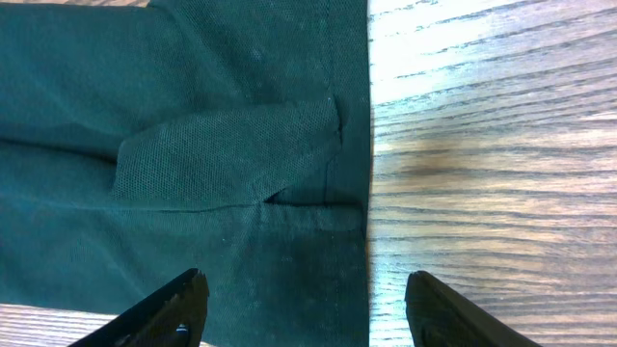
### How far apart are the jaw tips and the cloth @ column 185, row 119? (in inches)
About 4.0 in.

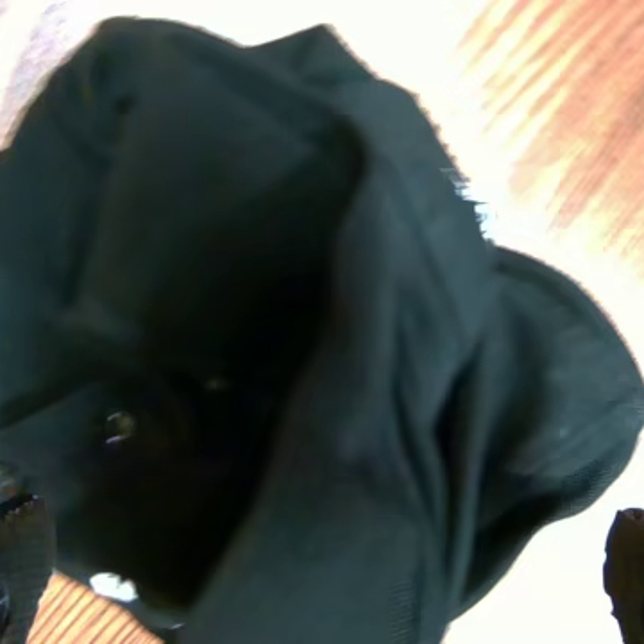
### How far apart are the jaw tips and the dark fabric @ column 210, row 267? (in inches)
About 3.1 in.

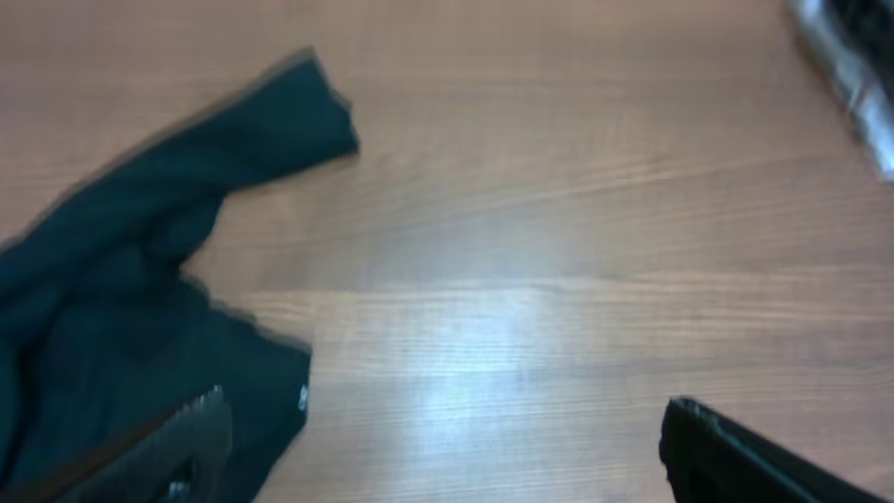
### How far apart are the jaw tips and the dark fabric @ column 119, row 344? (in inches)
About 12.7 in.

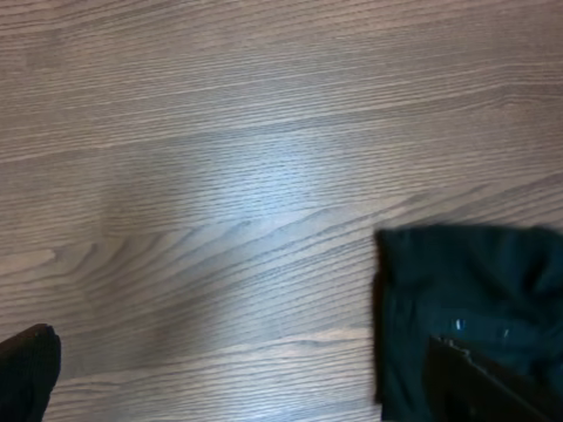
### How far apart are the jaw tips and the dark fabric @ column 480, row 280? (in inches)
About 15.1 in.

